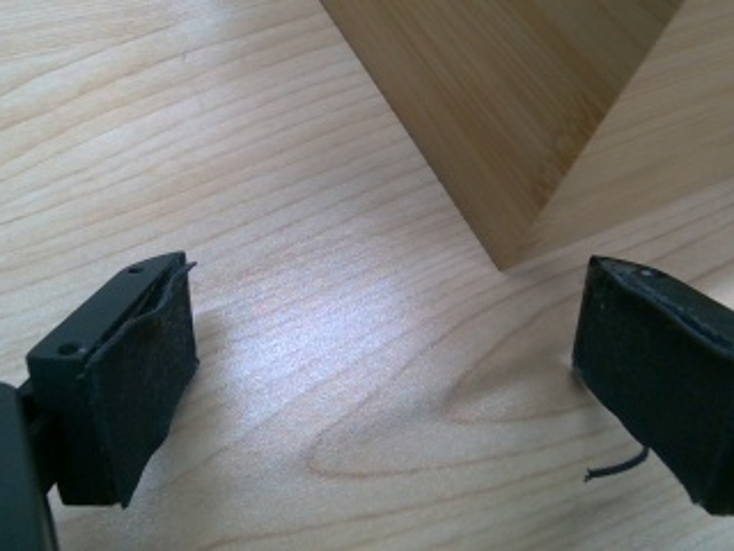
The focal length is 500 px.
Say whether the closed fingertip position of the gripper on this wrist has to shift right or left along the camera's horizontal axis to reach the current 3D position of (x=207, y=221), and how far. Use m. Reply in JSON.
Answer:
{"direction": "left", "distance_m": 0.040}

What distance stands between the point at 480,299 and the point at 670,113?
0.05 meters

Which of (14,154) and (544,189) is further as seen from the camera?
(14,154)

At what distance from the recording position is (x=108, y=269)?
10.8 centimetres

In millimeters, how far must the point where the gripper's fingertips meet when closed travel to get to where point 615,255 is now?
56

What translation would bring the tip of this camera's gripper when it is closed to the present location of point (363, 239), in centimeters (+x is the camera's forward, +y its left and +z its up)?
(0.4, 0.4, 1.0)

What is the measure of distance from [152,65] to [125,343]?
104mm

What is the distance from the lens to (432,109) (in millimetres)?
118

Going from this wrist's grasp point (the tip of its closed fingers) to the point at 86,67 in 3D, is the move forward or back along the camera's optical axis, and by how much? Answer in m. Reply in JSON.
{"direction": "forward", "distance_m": 0.023}

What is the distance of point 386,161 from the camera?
0.13 metres

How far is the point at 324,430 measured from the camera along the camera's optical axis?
9.6 cm

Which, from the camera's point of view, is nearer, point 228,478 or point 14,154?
point 228,478

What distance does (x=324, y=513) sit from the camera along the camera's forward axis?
89 millimetres

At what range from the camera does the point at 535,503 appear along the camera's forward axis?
93 millimetres

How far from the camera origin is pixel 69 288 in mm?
105

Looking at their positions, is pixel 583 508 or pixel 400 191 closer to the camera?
pixel 583 508

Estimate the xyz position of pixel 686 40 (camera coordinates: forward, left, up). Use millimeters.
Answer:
(69, -42, 31)

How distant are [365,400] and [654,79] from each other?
0.236ft

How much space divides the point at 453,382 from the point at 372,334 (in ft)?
0.06

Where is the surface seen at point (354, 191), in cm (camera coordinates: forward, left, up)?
(12.3, 0.3, 2.1)

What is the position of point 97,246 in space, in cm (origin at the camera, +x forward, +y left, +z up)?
(11.0, 6.2, 0.7)

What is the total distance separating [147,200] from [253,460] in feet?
0.22

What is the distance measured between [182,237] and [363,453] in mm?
63

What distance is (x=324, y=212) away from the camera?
0.391 feet

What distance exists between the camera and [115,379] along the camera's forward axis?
6.2 centimetres
